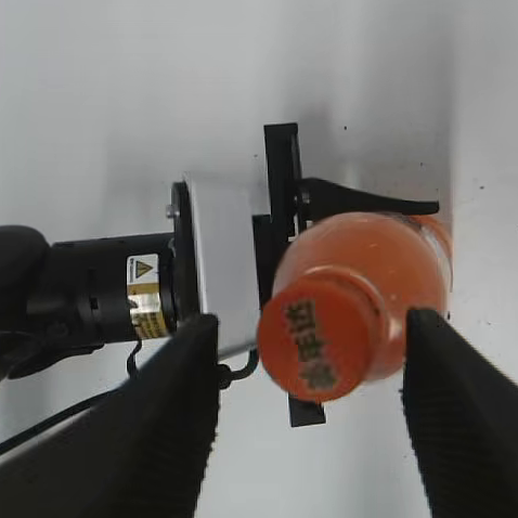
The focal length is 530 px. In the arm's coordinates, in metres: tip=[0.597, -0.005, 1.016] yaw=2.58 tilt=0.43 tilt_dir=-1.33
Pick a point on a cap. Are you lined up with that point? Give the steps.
Cap: pixel (322, 346)
Where the gripper would land: (313, 349)
Gap right in the image ~ 0.002 m
Gap up in the image ~ 0.000 m
Image right, in the arm's axes = (cos(yaw), sin(yaw)) = (cos(2.58), sin(2.58)) = (-0.846, 0.533)
Image up, in the arm's axes = (-sin(yaw), cos(yaw)) = (-0.533, -0.846)
Move = gap right * image right + gap up * image up = 0.002 * (-0.846, 0.533) + 0.000 * (-0.533, -0.846) = (-0.002, 0.001) m
Goal = tip + move = (0.597, -0.005) + (-0.002, 0.001) = (0.595, -0.004) m
Distance to move = sqrt((-0.002)**2 + 0.001**2) = 0.002 m
Lined up (within 0.02 m)? 0.002 < 0.02, so yes
